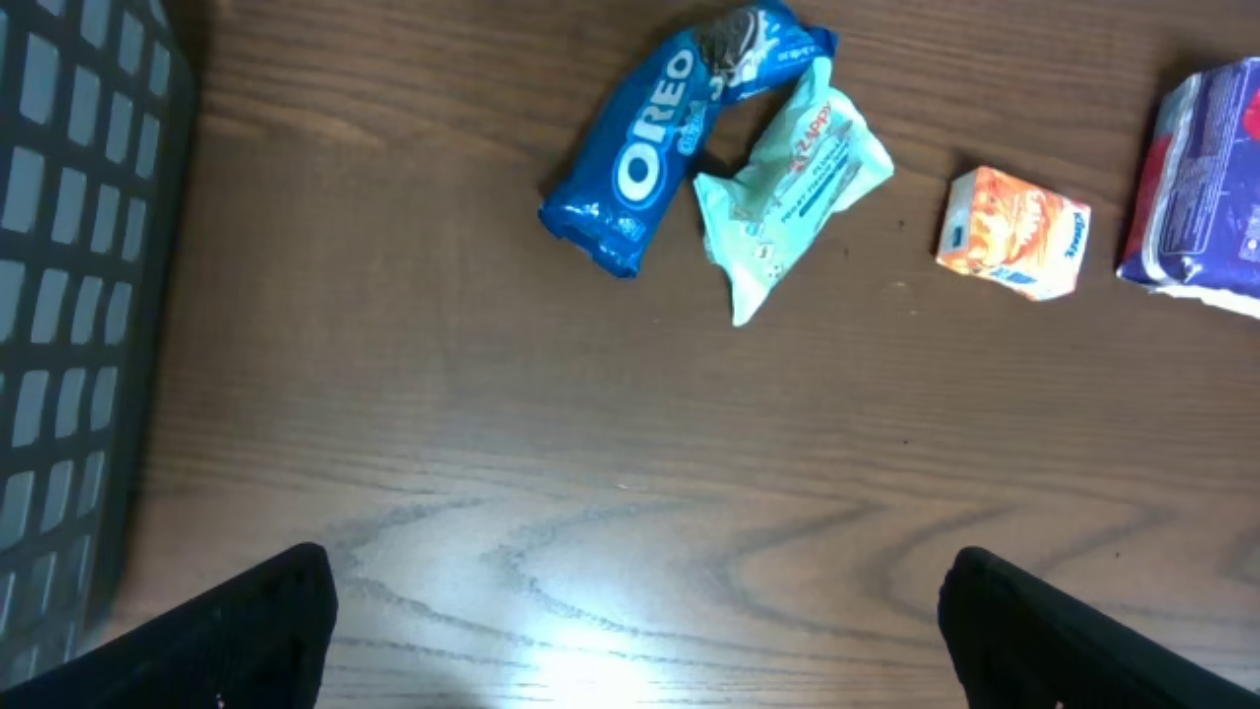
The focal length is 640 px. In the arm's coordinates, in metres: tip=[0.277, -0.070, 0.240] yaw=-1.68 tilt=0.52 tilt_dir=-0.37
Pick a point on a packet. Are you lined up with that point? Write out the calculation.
Packet: pixel (1192, 253)
Going straight down, the gripper lands at: (563, 436)
Gap right in the picture ≈ 0.342 m
Gap up in the picture ≈ 0.106 m
Picture right, in the arm's axes = (cos(yaw), sin(yaw)) = (cos(-1.68), sin(-1.68)) = (-0.109, -0.994)
Picture up, in the arm's axes = (-sin(yaw), cos(yaw)) = (0.994, -0.109)
Move = gap right × picture right + gap up × picture up = 0.342 × (-0.109, -0.994) + 0.106 × (0.994, -0.109) = (0.068, -0.352) m
New position = tip + move = (0.277, -0.070) + (0.068, -0.352) = (0.345, -0.422) m
Length of the move = √(0.068² + (-0.352)²) = 0.359 m
Lined up (within 0.02 m)? 0.359 ≥ 0.02, so no
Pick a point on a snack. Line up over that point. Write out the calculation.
Snack: pixel (819, 160)
Going straight down, the gripper lands at: (563, 436)
Gap right in the picture ≈ 0.120 m
Gap up in the picture ≈ 0.140 m
Picture right, in the arm's axes = (cos(yaw), sin(yaw)) = (cos(-1.68), sin(-1.68)) = (-0.109, -0.994)
Picture up, in the arm's axes = (-sin(yaw), cos(yaw)) = (0.994, -0.109)
Move = gap right × picture right + gap up × picture up = 0.120 × (-0.109, -0.994) + 0.140 × (0.994, -0.109) = (0.126, -0.135) m
New position = tip + move = (0.277, -0.070) + (0.126, -0.135) = (0.403, -0.205) m
Length of the move = √(0.126² + (-0.135)²) = 0.185 m
Lined up already (within 0.02 m)? 0.185 ≥ 0.02, so no
